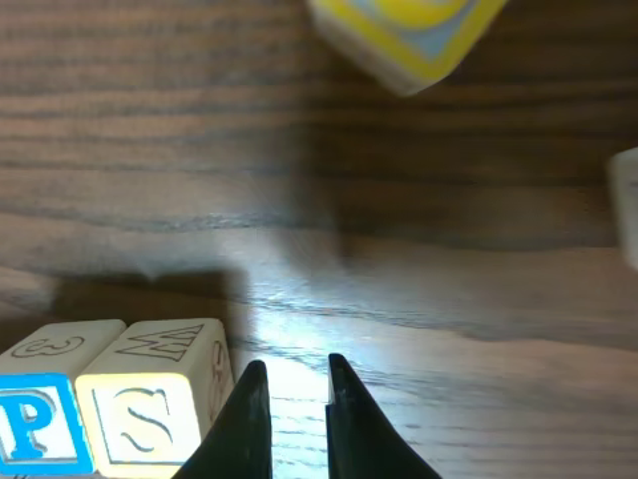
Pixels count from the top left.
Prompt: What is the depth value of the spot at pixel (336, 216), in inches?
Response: Estimated at 4.6in.

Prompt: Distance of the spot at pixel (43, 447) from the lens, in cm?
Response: Somewhere near 10.6cm.

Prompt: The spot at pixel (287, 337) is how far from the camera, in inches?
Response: Around 5.0in.

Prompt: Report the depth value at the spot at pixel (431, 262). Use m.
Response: I'd say 0.119m.

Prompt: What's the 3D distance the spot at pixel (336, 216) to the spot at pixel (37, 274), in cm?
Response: That's roughly 9.4cm.

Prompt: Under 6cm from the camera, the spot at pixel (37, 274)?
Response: No

